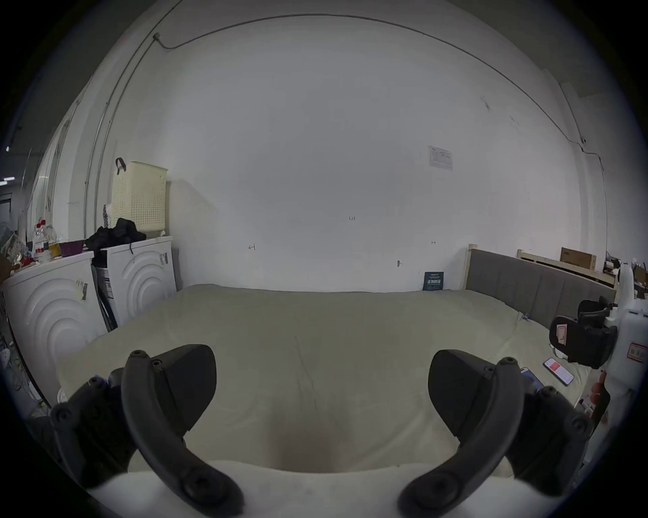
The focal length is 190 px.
Q1. Could you work out the distance between the spot at pixel (159,303) and the spot at pixel (481,327) in m? Answer in JSON.
A1. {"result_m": 1.637}

Q2. Work out how much farther the spot at pixel (177,275) lies from the camera than the spot at pixel (159,303) does. Answer in m. Answer in JSON.
A2. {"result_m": 0.443}

Q3. Which has the larger depth value, the spot at pixel (270,170) or the spot at pixel (355,416)? Answer in JSON.
A3. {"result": "spot at pixel (270,170)"}

Q4. Depth-wise, the spot at pixel (481,327) or the spot at pixel (474,163): which comes first? Answer in JSON.
A4. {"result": "spot at pixel (481,327)"}

Q5. Roughly how far is the spot at pixel (177,275) from the spot at pixel (219,154) in the actual scene in m? Answer in JSON.
A5. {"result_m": 0.970}

Q6. What depth does the camera see the spot at pixel (219,154) at in m? Answer in JSON.
A6. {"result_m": 1.074}

